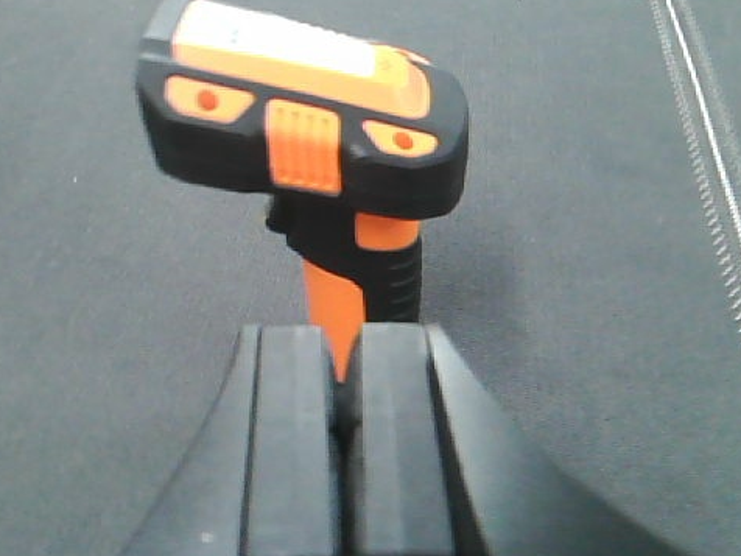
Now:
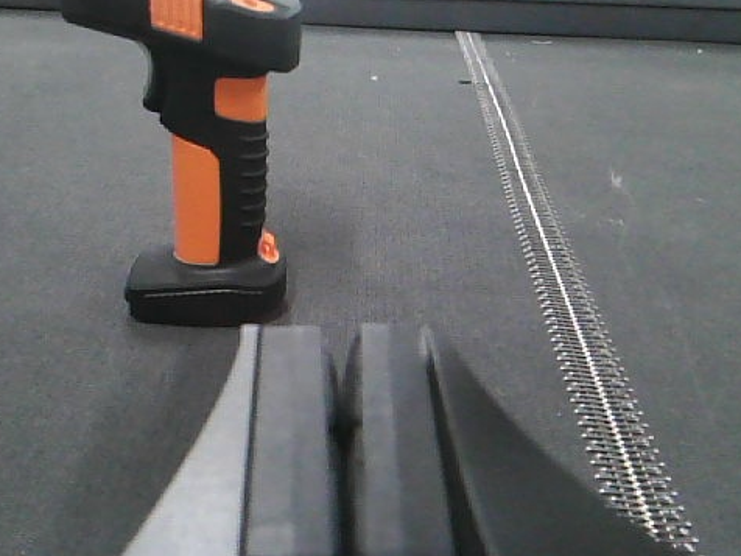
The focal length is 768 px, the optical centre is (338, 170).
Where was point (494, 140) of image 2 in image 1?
[681, 102]
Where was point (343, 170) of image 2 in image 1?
[493, 161]
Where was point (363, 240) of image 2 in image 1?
[527, 287]
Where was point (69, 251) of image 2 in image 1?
[192, 310]
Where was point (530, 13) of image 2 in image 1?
out of view
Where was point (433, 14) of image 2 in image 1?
out of view
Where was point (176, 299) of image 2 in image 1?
hidden
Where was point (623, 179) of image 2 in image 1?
out of view
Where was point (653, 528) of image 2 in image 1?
out of view
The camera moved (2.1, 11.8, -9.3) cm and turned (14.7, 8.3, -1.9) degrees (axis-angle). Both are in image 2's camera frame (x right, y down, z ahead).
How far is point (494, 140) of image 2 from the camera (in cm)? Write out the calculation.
In image 1: (681, 102)
Lens distortion: small
With the camera's turn undone = (681, 102) rotated by (-14.7, -8.3, 1.9) degrees = (556, 308)
Shift in y = 308 − 140 = 168 px
Pixels from centre = 308 − 170 = 138 px
Depth = (focal length × move down − pixels from centre × move ahead) ÷ shift = (768 × 11.8 − 138 × (-9.3)) ÷ 168 = (9062.4 − (-1283.4)) ÷ 168 = 10345.8 ÷ 168 = 61.6 cm
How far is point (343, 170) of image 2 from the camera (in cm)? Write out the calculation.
In image 1: (493, 161)
Lens distortion: small
With the camera's turn undone = (493, 161) rotated by (-14.7, -8.3, 1.9) degrees = (379, 364)
Shift in y = 364 − 170 = 194 px
Pixels from centre = 364 − 170 = 194 px
Depth = (focal length × move down − pixels from centre × move ahead) ÷ shift = (768 × 11.8 − 194 × (-9.3)) ÷ 194 = (9062.4 − (-1804.2)) ÷ 194 = 10866.6 ÷ 194 = 56.0 cm
